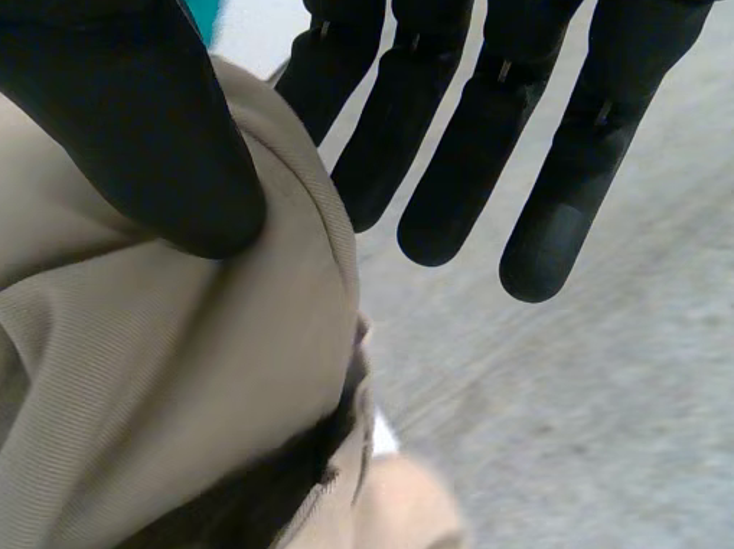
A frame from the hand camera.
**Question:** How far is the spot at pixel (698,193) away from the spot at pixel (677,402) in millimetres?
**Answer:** Looks like 222 mm.

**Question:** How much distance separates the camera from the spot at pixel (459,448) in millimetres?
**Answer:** About 650 mm from the camera.

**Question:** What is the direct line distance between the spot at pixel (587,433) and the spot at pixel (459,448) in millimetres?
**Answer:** 141 mm or so.

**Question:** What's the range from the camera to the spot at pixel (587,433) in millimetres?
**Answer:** The camera is 598 mm from the spot at pixel (587,433).

